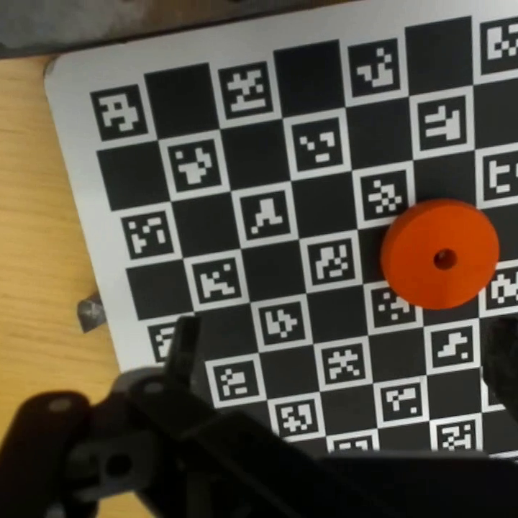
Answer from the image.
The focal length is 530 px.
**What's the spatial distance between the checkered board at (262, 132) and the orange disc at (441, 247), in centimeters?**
My estimate is 6.8 cm.

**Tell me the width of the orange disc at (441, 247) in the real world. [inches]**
It's about 1.5 in across.

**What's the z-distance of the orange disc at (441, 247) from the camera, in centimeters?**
Its depth is about 17.0 cm.

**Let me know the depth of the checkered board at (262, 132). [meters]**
About 0.168 m from the camera.

